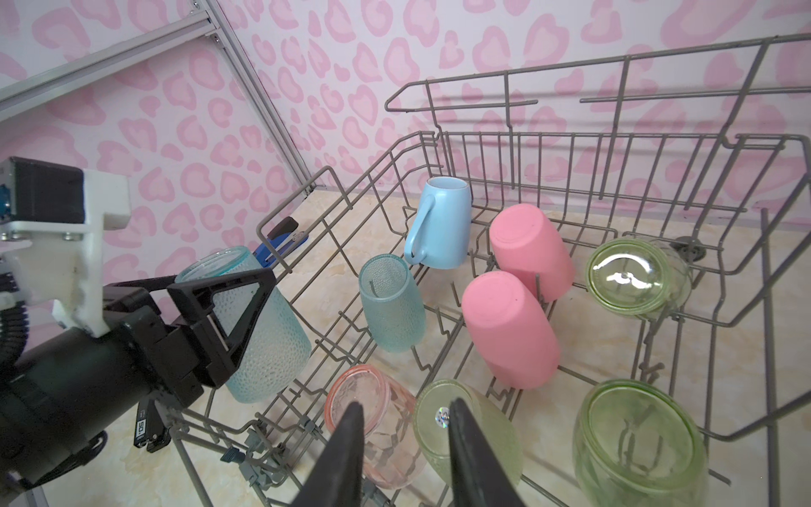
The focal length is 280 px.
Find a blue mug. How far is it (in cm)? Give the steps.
Position in the image: (437, 240)
Edge pixels: (433, 267), (448, 176)
Size in the image = √((448 − 433)² + (267 − 176)²) = 92 px
Physical size ≈ 12.1 cm
Distance from the camera = focal length × physical size ÷ size in the image = 280 × 12.1 ÷ 92 = 36.8 cm
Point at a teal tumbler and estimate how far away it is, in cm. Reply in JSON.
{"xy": [390, 293], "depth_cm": 30.5}
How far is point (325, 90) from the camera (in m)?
0.61
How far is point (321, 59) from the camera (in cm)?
56.6
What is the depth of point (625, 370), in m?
0.32
